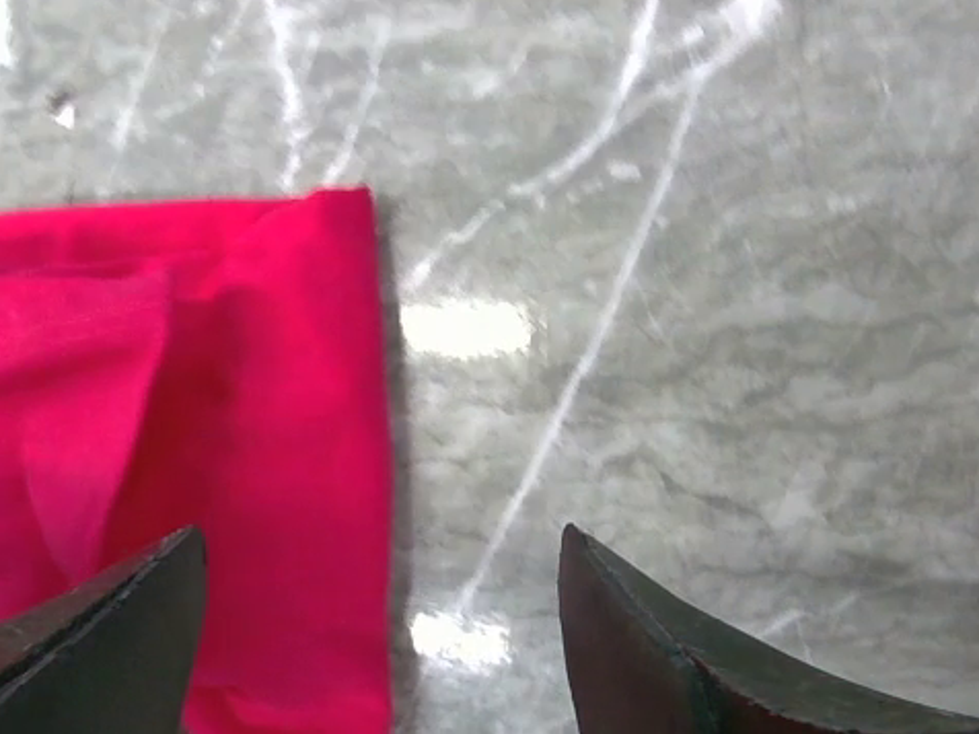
Q1. Is the shirt @ x=291, y=580 on the gripper's line, within 4.6 cm? Write 1 for yes and 0 for no.
A1. 0

Q2. Would the hand remain short of the shirt @ x=291, y=580 following a 7 cm forward move along its axis? Write 1 for yes and 0 for no.
A2. 0

